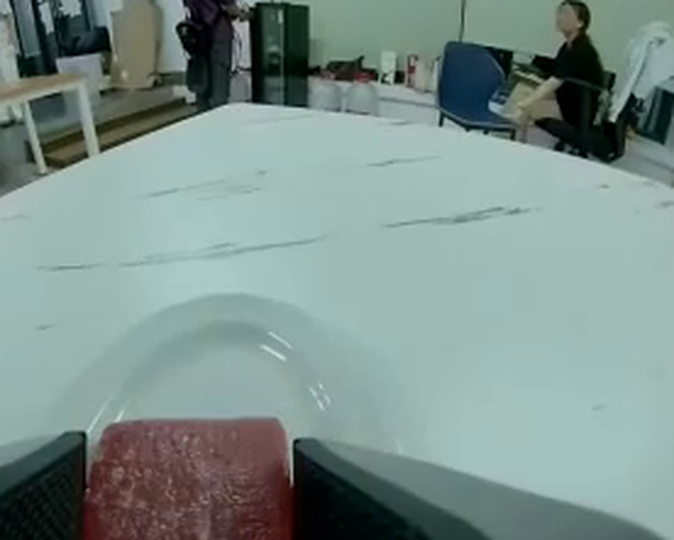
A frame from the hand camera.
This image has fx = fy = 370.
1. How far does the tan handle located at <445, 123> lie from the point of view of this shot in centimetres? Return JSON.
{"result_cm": null}
2. need distance pixel <401, 353> to pixel <440, 32>
Report lengths in centimetres. Return JSON.
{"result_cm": 354.2}
3. Estimate how far from the lens pixel <252, 106> is. Report lengths in centimetres. Return JSON.
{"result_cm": 60.3}
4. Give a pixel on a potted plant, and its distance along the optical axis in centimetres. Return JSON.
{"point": null, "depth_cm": null}
